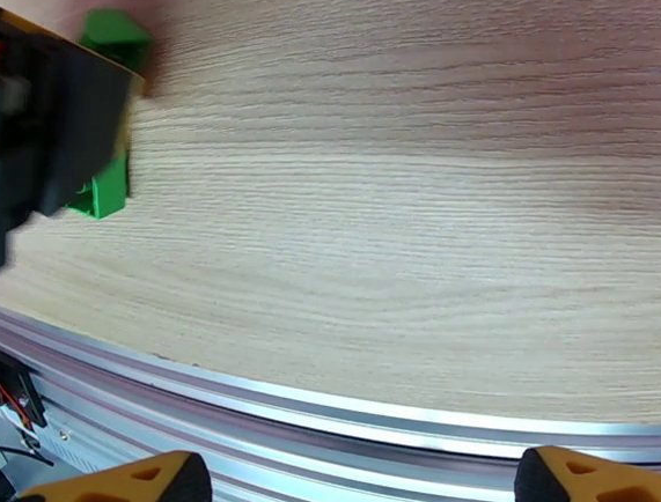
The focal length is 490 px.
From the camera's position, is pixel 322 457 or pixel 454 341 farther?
pixel 322 457

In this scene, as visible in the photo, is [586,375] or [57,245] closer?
[586,375]

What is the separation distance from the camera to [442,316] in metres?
0.174

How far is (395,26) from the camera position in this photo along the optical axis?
0.466 feet

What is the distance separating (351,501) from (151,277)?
0.158 meters

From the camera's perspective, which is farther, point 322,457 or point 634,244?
point 322,457

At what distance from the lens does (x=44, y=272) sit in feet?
0.911

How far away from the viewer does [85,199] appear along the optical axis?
19.8 centimetres

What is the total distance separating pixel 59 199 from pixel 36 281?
18.2 centimetres

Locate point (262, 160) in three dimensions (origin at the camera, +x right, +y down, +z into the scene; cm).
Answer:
(-2.6, -3.4, 18.0)

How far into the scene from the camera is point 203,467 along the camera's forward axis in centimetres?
9.2

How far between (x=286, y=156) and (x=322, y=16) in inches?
2.06

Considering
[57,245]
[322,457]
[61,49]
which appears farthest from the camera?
[57,245]

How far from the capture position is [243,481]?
271mm

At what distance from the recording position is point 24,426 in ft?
1.280

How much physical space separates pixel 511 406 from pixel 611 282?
0.214ft

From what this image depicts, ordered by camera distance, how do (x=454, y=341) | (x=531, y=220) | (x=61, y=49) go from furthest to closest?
(x=454, y=341)
(x=531, y=220)
(x=61, y=49)

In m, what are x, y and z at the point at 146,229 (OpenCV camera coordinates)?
(-0.087, -0.010, 0.219)

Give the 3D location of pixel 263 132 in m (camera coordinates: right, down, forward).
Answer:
(-0.025, -0.043, 0.175)

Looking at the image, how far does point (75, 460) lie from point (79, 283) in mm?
240

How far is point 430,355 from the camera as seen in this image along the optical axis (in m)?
0.182

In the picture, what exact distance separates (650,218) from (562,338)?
54 mm

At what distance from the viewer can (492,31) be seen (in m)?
0.131
